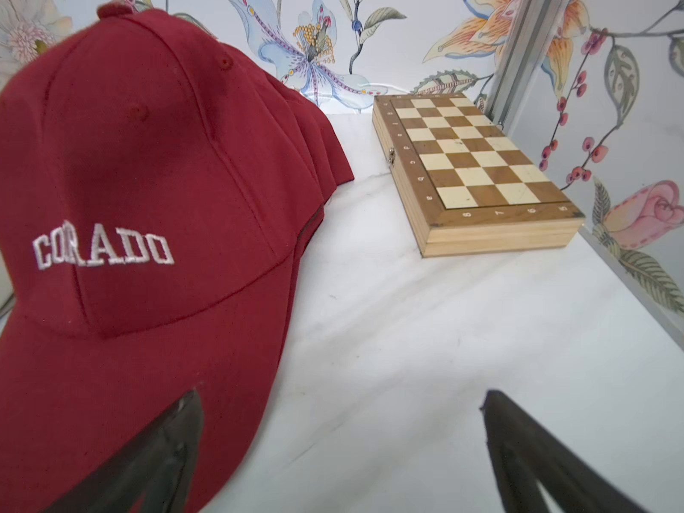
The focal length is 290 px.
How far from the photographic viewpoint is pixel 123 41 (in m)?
0.13

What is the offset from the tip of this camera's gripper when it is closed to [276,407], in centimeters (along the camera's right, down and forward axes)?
(-3.6, 2.9, 6.1)

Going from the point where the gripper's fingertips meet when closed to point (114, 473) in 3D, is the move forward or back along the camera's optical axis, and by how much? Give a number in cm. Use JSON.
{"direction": "back", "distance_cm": 3.3}

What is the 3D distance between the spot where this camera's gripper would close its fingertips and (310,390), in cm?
7.4

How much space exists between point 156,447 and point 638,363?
25.0 centimetres

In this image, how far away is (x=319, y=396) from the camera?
163 mm

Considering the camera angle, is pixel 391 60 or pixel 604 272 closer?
pixel 604 272

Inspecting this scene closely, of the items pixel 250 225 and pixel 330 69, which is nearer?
pixel 250 225

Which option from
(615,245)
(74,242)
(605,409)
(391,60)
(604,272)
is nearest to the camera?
(74,242)

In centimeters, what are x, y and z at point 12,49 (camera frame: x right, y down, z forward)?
(-43.8, -25.6, 36.8)

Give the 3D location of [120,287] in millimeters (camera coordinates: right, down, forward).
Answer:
(-101, 13, 130)

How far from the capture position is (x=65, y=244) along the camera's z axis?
0.404 feet

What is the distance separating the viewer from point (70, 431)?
0.412 feet

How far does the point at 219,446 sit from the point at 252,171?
0.14 m

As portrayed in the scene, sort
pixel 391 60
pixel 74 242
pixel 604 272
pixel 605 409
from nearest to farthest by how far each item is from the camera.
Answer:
1. pixel 74 242
2. pixel 605 409
3. pixel 604 272
4. pixel 391 60

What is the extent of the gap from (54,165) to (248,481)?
0.15 m

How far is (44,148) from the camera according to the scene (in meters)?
0.11

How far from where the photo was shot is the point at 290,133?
0.20 m

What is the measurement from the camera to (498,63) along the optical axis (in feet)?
1.37

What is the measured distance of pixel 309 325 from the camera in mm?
190

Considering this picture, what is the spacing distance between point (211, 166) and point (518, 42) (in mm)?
452

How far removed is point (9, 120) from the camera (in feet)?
0.40

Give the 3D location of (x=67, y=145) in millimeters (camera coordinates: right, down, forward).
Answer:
(-113, -43, 116)

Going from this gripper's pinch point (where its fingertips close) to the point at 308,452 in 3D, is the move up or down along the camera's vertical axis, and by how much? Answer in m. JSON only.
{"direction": "down", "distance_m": 0.043}

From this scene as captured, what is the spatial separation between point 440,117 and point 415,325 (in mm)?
242

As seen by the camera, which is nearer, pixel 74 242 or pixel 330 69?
pixel 74 242

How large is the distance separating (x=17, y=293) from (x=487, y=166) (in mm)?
332
